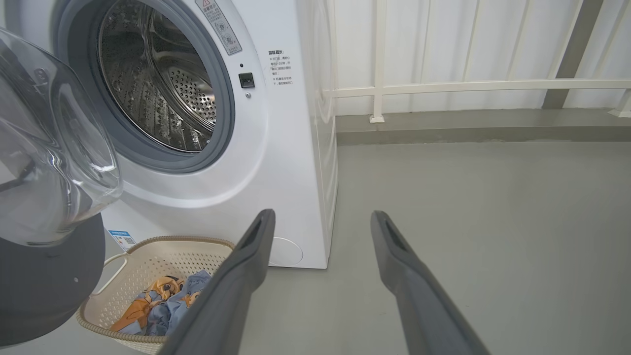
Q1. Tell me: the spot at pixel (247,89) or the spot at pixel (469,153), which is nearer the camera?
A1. The spot at pixel (247,89).

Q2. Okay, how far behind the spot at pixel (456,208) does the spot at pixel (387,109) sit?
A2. 53.8 cm.

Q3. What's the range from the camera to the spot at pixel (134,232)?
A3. 60.4 cm.

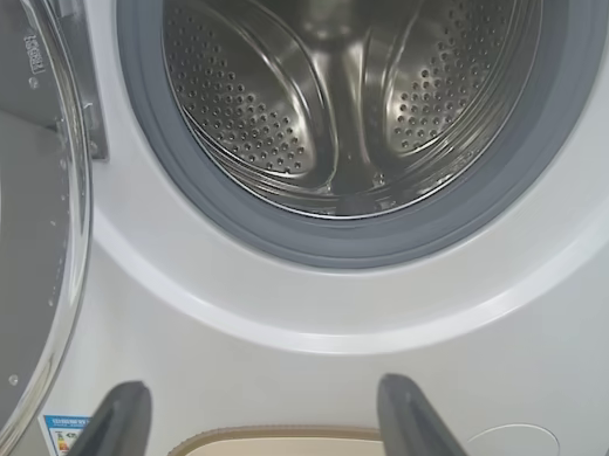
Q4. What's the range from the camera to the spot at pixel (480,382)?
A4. 52.1 cm.

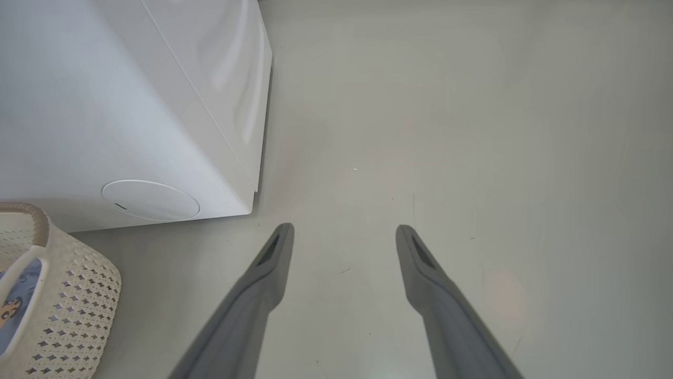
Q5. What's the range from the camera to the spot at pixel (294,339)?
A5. 29.6 cm.

